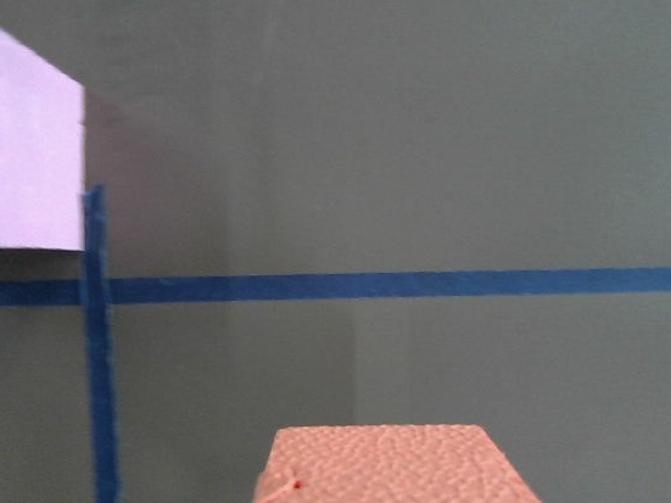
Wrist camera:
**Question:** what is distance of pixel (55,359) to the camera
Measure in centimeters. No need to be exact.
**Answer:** 22 cm

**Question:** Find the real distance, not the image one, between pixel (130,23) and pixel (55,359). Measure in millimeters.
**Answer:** 134 mm

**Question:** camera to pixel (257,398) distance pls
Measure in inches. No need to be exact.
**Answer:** 9 in

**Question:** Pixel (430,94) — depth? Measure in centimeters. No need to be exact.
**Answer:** 22 cm

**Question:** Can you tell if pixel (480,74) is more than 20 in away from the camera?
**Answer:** No

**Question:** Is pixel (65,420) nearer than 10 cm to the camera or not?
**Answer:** No

